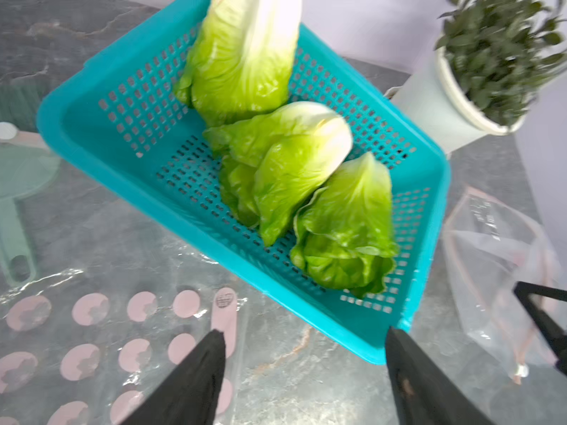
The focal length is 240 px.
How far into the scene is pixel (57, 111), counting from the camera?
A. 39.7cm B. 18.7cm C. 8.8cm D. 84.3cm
B
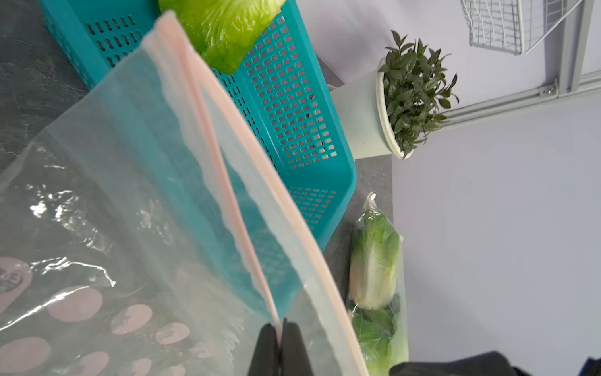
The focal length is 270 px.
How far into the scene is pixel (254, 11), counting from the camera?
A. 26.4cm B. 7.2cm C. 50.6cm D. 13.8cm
A
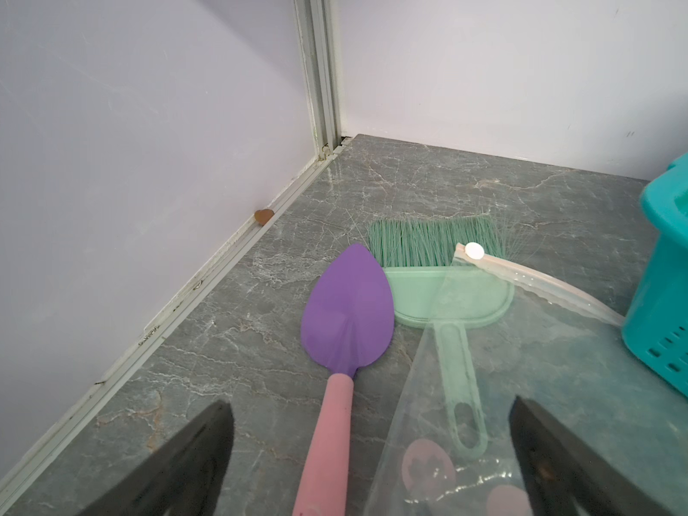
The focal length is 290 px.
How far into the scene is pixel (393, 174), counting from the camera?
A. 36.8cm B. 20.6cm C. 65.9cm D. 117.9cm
A
